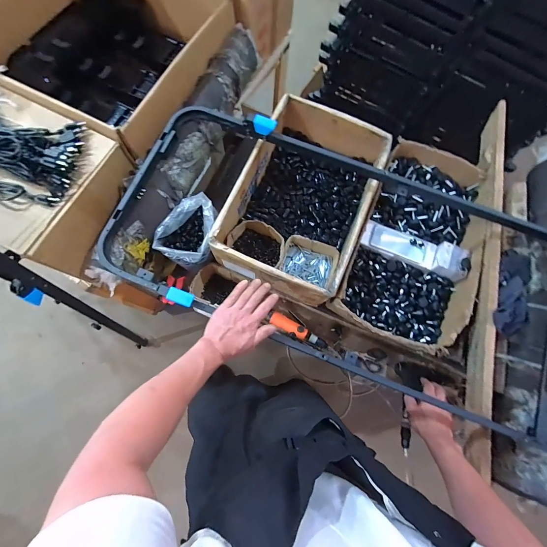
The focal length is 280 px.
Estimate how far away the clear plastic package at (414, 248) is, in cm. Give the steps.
Edges: (363, 230), (468, 269)
Actual size ≈ 32.5 cm
Size in the image = √((468 - 363)² + (269 - 230)²) = 112 px
Distance = focal length × actual size / size in the image = 280 × 32.5 / 112 = 81.2 cm
